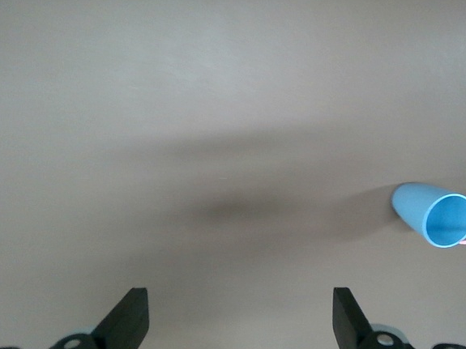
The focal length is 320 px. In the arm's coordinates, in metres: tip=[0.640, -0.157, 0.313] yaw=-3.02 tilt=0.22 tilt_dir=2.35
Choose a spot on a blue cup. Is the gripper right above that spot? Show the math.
Blue cup: at (439, 213)
Spot straight below the gripper: (224, 163)
Offset right in the picture ≈ 0.332 m
Offset up in the picture ≈ -0.088 m
Picture right, in the arm's axes = (cos(yaw), sin(yaw)) = (cos(-3.02), sin(-3.02)) = (-0.993, -0.121)
Picture up, in the arm's axes = (-sin(yaw), cos(yaw)) = (0.121, -0.993)
Move = offset right × picture right + offset up × picture up = 0.332 × (-0.993, -0.121) + (-0.088) × (0.121, -0.993) = (-0.340, 0.047) m
Goal = tip + move = (0.640, -0.157) + (-0.340, 0.047) = (0.300, -0.110) m
Distance to move = √((-0.340)² + 0.047²) = 0.343 m
Lined up (within 0.02 m)? 0.343 ≥ 0.02, so no
